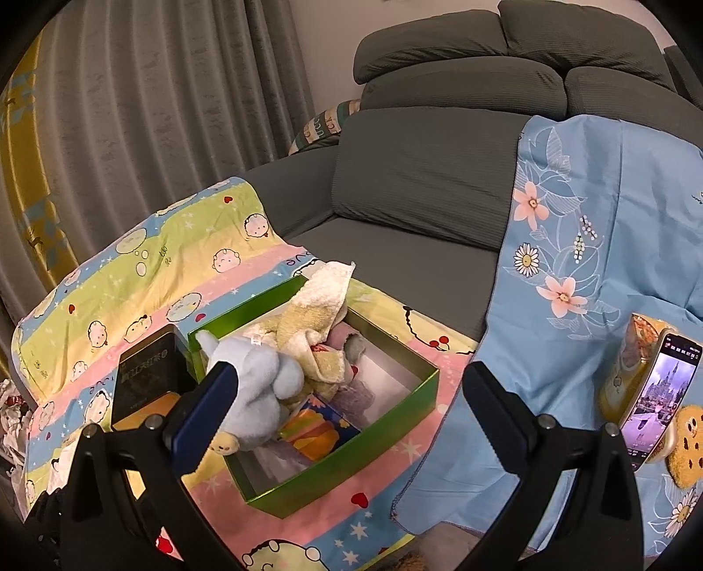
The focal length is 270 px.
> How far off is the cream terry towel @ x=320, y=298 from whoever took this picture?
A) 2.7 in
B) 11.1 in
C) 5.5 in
B) 11.1 in
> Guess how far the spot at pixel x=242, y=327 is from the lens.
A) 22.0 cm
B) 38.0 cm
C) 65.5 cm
B) 38.0 cm
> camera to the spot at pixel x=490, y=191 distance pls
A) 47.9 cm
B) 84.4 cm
A) 47.9 cm
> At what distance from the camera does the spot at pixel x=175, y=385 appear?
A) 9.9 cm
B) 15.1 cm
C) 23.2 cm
C) 23.2 cm
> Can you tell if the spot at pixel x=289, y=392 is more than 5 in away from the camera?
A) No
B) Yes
B) Yes
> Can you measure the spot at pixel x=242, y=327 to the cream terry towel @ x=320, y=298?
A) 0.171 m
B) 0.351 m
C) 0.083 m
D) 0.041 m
A) 0.171 m
